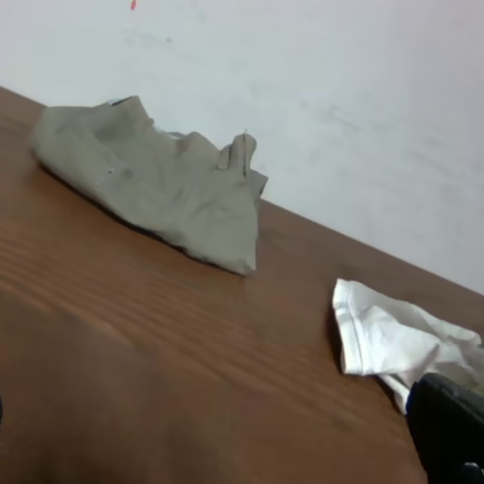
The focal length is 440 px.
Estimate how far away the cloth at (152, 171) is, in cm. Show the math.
True span ≈ 25.1 cm
Endpoints: (33, 129), (256, 209)
Span in pixels = √((256 - 33)² + (209 - 129)²) = 237 px
Depth = focal length · true span / span in pixels = 440 · 25.1 / 237 = 46.6 cm
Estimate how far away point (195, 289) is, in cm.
40.8
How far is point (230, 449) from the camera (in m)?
0.285
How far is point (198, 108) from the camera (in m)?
0.585
